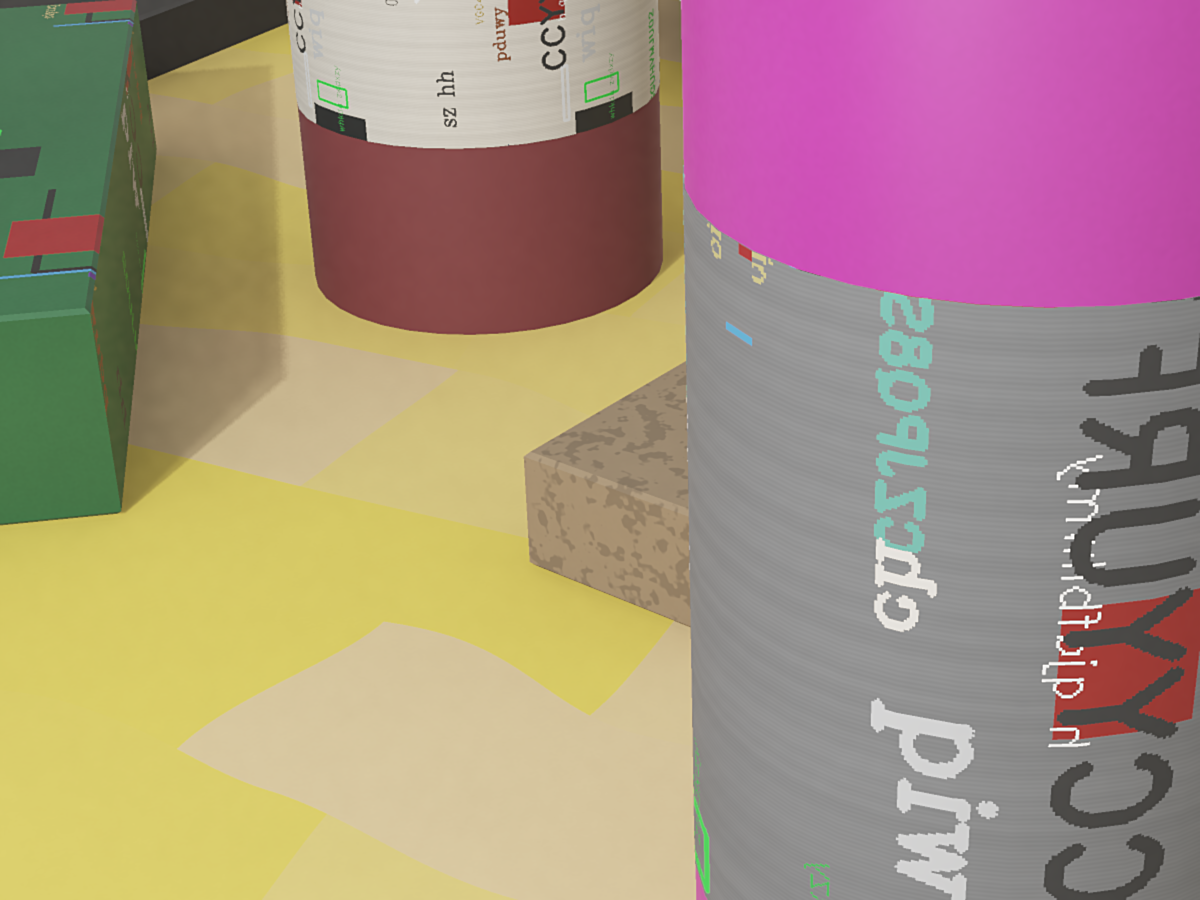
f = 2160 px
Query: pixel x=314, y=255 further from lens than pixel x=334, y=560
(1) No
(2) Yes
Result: 2
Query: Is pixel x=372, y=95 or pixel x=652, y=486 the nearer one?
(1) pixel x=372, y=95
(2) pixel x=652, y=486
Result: 2
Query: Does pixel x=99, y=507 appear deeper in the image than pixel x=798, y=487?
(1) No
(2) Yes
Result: 2
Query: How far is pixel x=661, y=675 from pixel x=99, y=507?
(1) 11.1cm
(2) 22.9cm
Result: 1
